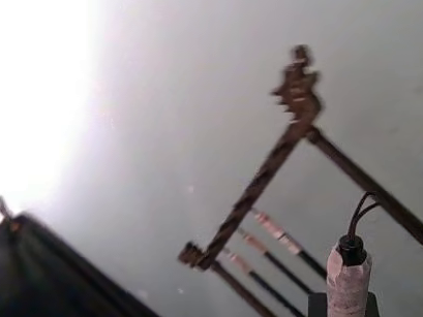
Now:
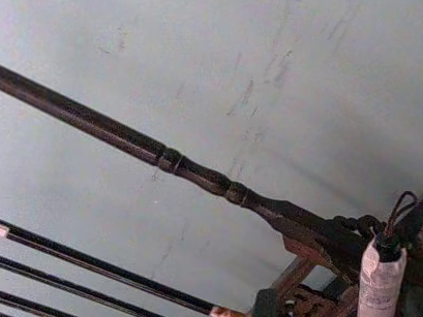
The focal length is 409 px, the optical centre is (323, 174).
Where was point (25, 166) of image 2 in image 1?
[282, 187]
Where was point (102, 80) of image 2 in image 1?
[369, 149]
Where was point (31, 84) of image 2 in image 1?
[364, 173]
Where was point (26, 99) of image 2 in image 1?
[358, 182]
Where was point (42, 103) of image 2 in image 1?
[367, 188]
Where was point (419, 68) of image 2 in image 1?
out of view
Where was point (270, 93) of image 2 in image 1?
out of view
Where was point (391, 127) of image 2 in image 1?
out of view
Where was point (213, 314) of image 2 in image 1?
out of view
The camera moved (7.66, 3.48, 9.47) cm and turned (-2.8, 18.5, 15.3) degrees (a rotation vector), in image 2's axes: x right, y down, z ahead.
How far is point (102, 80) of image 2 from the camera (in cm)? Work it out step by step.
Match in image 1: (369, 149)
Lens distortion: small
Corrected for the turn = (369, 149) rotated by (2.8, -18.5, -15.3) degrees = (226, 135)
Disparity in x = 226 - 102 = 124 px
Pixels from centre = 226 - 323 = -97 px
Depth = (focal length * move right - pixels from centre * move ahead) / disparity = (409 * 7.66 - (-97) * 9.47) / 124 = (3132.94 - (-918.59)) / 124 = 4051.53 / 124 = 32.7 cm
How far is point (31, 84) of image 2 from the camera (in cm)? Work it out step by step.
Match in image 1: (364, 173)
Lens distortion: small
Corrected for the turn = (364, 173) rotated by (2.8, -18.5, -15.3) degrees = (227, 160)
Disparity in x = 227 - 31 = 196 px
Pixels from centre = 227 - 323 = -96 px
Depth = (focal length * move right - pixels from centre * move ahead) / disparity = (409 * 7.66 - (-96) * 9.47) / 196 = (3132.94 - (-909.12)) / 196 = 4042.06 / 196 = 20.6 cm
